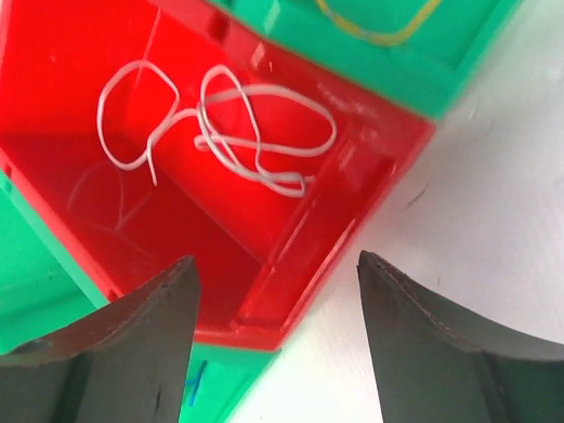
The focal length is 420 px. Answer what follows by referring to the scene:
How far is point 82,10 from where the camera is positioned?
0.199 m

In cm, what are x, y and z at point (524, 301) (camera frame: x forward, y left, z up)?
(15.9, -9.2, -3.4)

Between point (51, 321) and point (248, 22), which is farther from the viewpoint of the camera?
point (51, 321)

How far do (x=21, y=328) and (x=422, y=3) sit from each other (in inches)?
10.60

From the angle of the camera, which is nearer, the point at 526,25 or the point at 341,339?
the point at 526,25

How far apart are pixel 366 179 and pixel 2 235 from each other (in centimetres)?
21.1

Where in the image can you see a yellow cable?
(383,39)

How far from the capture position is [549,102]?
0.475 feet

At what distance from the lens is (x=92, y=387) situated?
2.57 inches

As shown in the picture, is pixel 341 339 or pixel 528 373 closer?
pixel 528 373

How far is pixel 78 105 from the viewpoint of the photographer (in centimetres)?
22.8

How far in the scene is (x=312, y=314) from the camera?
0.215m

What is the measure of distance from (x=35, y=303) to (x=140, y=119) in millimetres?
131

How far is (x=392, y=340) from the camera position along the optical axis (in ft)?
0.348

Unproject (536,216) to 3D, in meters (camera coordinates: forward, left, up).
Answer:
(0.152, -0.093, -0.002)

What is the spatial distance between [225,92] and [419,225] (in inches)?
4.44

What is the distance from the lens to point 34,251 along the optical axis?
0.826ft

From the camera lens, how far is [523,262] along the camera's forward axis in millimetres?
157

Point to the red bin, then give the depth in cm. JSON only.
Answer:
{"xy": [303, 239], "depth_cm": 15.6}
